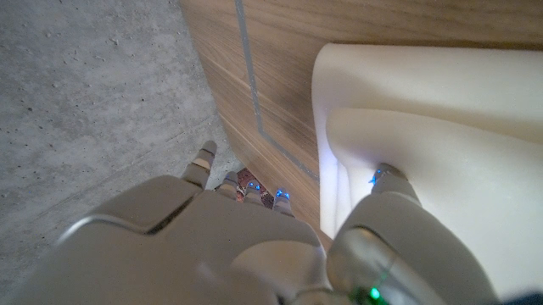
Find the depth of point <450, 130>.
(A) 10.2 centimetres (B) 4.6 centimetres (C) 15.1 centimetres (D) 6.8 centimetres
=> A
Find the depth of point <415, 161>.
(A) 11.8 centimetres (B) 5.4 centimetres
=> A
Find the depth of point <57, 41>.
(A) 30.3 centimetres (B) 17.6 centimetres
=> A
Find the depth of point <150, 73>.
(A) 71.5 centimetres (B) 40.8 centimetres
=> B
